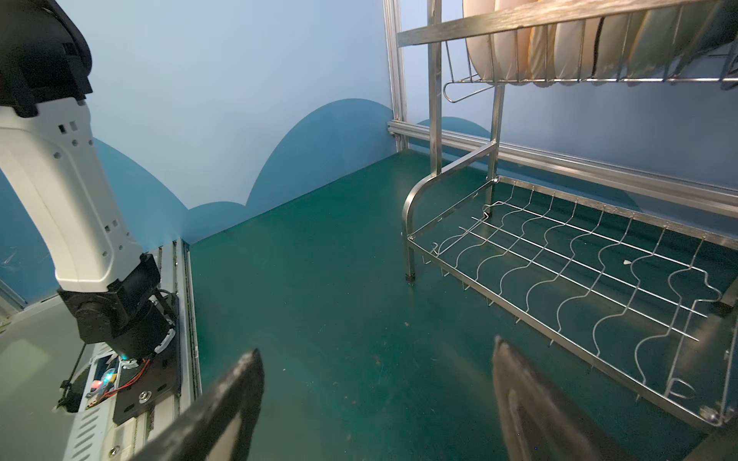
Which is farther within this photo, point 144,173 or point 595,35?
point 144,173

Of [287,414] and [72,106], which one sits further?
[287,414]

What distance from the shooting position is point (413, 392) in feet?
0.973

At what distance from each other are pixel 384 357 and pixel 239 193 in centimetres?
56.7

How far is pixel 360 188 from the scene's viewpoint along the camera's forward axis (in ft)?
2.422

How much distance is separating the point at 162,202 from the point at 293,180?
1.030ft

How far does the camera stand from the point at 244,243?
0.600 meters

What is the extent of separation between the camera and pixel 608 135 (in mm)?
471

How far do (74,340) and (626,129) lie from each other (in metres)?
0.988

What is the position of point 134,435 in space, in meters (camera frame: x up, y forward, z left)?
(-0.243, 0.299, 0.274)

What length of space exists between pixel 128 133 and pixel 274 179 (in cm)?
31.3

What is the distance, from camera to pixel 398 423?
27.5 centimetres

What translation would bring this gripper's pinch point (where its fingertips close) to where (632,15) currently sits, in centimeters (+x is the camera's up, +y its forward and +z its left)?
(16.2, 6.3, -16.1)

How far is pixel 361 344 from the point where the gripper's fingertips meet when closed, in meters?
0.287

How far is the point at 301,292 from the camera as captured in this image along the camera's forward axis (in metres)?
0.451

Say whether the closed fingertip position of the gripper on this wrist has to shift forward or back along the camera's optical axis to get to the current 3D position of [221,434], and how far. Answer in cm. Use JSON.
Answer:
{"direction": "back", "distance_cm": 2.3}

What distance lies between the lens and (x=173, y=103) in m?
0.559

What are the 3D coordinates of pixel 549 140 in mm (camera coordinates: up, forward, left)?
(142, 553, -380)

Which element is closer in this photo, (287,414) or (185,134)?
(287,414)

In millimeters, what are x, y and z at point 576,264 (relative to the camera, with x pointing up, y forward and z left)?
(-79, 407, -323)

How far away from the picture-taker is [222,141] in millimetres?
635

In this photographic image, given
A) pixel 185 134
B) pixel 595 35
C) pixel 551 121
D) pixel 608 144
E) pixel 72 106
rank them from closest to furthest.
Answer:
pixel 595 35 < pixel 72 106 < pixel 608 144 < pixel 551 121 < pixel 185 134

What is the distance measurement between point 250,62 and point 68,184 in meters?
0.486

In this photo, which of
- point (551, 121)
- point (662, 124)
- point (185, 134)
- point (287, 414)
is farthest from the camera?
point (185, 134)

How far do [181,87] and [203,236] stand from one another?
13.32 inches

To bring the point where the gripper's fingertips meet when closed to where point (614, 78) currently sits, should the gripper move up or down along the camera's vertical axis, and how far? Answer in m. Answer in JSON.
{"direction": "up", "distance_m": 0.144}

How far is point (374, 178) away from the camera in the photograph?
0.775 meters
